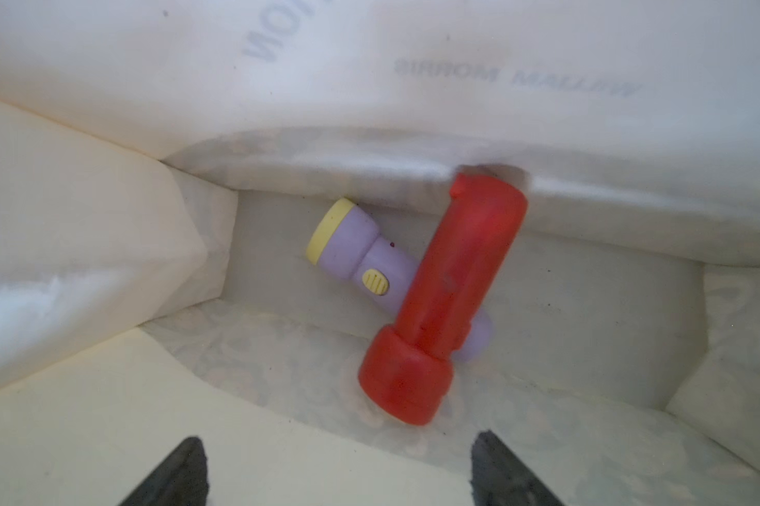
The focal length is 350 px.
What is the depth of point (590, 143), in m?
0.141
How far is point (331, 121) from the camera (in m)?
0.158
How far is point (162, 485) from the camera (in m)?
0.074
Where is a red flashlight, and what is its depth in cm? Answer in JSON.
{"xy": [407, 372], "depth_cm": 17.1}
